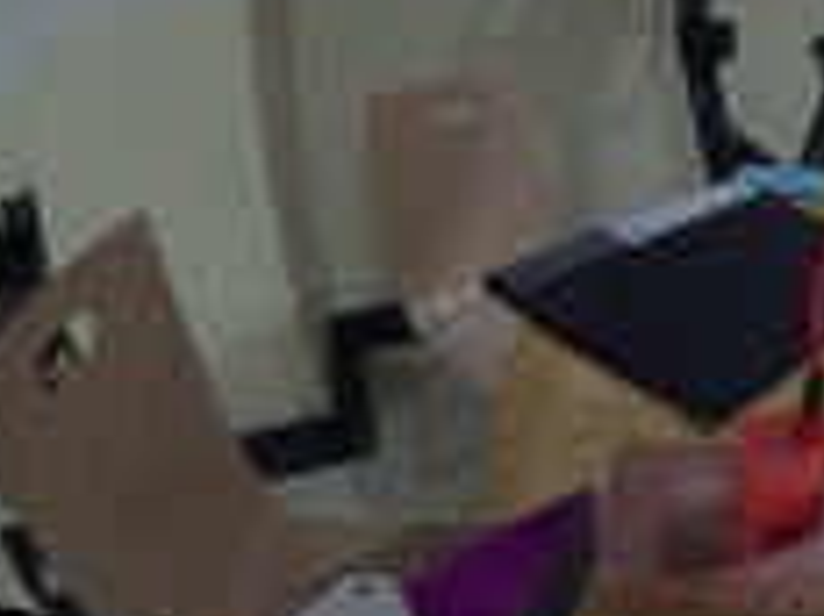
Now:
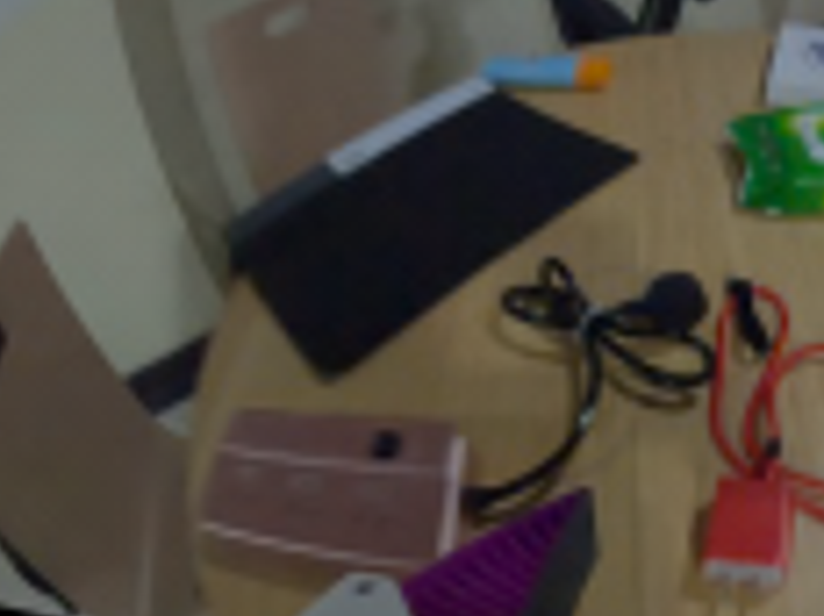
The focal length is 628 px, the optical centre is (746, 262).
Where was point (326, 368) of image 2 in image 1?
[701, 412]
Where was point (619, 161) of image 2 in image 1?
out of view
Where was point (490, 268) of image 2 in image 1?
out of view
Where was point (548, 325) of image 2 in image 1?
out of view
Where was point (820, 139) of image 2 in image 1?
out of view
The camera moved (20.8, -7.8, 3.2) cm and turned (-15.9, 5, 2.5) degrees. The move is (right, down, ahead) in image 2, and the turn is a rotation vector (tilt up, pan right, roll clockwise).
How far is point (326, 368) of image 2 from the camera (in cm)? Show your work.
Match in image 1: (701, 412)
Lens distortion: too large to triangulate
Estimated depth: about 32.4 cm
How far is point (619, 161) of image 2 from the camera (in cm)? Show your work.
Match in image 1: out of view, so can't triangulate
Estimated depth: about 51.4 cm
